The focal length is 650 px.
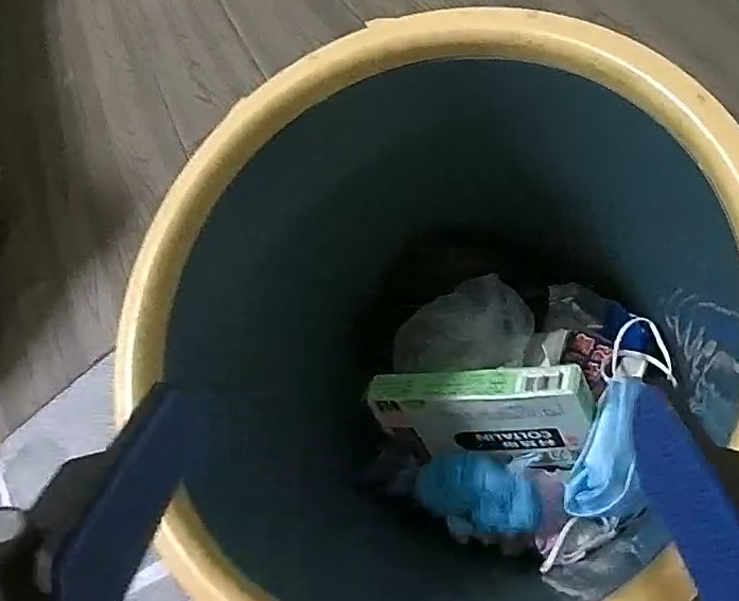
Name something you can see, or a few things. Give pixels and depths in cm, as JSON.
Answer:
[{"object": "blue face mask", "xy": [606, 439], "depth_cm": 31.6}, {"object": "trash bin", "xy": [251, 169], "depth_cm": 28.7}, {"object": "crumpled blue glove", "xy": [485, 492], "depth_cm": 35.9}]

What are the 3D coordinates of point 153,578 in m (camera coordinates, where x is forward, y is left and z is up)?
(0.261, 0.096, -0.125)

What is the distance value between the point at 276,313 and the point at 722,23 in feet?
1.473

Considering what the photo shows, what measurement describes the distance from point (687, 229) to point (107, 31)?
2.870 feet

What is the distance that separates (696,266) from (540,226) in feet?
0.435

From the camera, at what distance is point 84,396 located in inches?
12.15

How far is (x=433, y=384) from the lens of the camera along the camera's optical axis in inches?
14.37

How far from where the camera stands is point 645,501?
321mm

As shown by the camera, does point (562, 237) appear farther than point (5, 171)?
No

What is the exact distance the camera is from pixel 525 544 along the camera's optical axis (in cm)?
35.8

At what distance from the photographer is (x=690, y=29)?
483 millimetres

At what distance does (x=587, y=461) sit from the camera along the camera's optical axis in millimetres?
324

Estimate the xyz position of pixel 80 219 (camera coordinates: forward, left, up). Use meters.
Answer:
(0.724, 0.347, 0.089)

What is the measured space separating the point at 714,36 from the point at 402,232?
0.344 meters

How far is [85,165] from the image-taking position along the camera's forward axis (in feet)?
2.476

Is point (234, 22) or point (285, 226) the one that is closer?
point (285, 226)

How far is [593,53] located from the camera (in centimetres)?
21.9

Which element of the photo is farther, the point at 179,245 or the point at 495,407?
the point at 495,407
